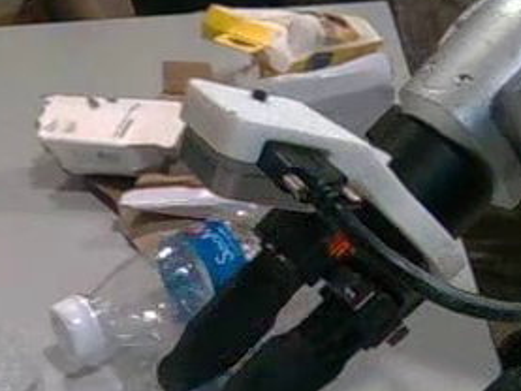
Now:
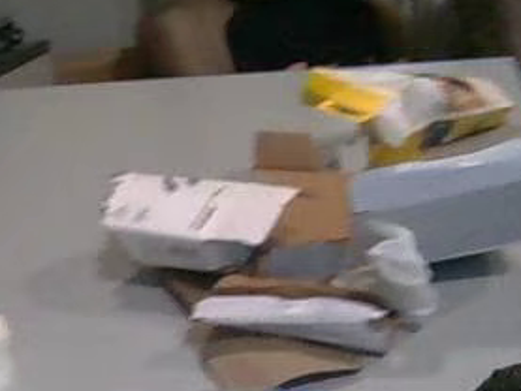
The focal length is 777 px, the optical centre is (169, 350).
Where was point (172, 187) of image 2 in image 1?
[94, 105]
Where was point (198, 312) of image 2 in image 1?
[124, 202]
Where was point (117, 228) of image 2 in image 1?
[51, 139]
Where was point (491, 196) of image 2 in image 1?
[357, 101]
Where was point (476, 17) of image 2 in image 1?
out of view
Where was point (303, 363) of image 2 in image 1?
hidden
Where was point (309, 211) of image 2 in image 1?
hidden
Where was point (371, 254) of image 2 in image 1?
hidden
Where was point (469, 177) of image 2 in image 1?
[338, 86]
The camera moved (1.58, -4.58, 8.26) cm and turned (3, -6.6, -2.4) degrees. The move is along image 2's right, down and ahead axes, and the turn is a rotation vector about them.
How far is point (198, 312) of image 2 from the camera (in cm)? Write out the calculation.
In image 1: (124, 202)
Lens distortion: small
With the camera's turn undone = (124, 202) rotated by (-3, 6.6, 2.4) degrees = (219, 244)
Parallax in y = 244 - 312 = -68 px
Pixels from centre = 244 - 350 = -106 px
Depth = (focal length × move down - pixels from centre × move ahead) / parallax = (777 × (-4.58) - (-106) × 8.26) / (-68) = (-3558.66 - (-875.56)) / (-68) = -2683.1 / (-68) = 39.5 cm
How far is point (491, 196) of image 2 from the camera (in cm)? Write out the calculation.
In image 1: (357, 101)
Lens distortion: small
With the camera's turn undone = (357, 101) rotated by (-3, 6.6, 2.4) degrees = (461, 147)
Parallax in y = 147 - 196 = -49 px
Pixels from centre = 147 - 350 = -203 px
Depth = (focal length × move down - pixels from centre × move ahead) / parallax = (777 × (-4.58) - (-203) × 8.26) / (-49) = (-3558.66 - (-1676.78)) / (-49) = -1881.88 / (-49) = 38.4 cm
